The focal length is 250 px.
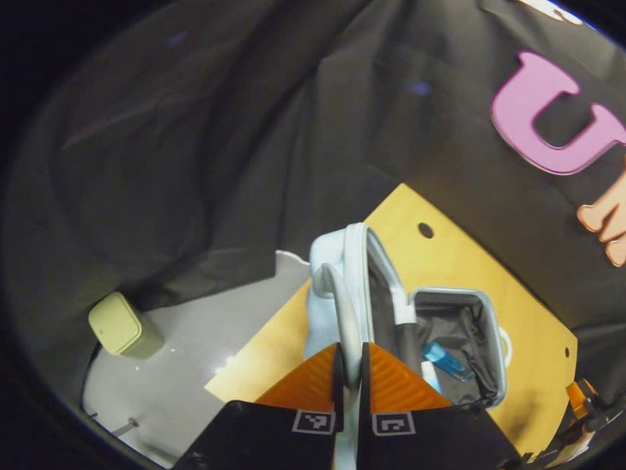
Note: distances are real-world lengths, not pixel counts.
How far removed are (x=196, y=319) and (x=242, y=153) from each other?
73.5cm

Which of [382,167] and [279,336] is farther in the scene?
[382,167]

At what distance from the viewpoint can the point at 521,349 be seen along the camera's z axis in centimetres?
40.2

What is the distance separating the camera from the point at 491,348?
328 mm

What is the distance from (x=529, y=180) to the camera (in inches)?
15.55

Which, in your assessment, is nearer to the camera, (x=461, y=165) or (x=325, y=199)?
(x=461, y=165)

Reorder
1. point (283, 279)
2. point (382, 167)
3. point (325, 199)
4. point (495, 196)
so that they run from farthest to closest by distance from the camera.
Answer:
point (283, 279), point (325, 199), point (382, 167), point (495, 196)

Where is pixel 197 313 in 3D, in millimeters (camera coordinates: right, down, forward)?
(-492, 352, 877)

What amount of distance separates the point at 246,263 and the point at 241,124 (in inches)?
25.53

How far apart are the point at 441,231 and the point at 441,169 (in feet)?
0.642

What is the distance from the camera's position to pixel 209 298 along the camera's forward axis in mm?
934

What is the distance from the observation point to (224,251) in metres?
0.896

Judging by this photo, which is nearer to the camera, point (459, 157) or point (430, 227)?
point (459, 157)

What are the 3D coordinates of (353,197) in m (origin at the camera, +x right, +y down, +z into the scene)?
(0.135, -0.146, 0.815)

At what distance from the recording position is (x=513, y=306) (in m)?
0.492

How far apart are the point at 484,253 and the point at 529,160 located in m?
0.354

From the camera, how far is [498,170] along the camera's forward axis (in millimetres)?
445

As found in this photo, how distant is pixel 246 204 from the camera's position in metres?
0.787

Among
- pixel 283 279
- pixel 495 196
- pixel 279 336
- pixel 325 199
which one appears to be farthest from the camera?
pixel 283 279

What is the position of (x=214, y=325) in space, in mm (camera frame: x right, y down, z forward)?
(-418, 400, 870)

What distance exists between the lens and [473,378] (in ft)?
1.047

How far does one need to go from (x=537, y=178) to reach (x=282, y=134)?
0.681 metres

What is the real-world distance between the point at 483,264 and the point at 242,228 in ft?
2.646
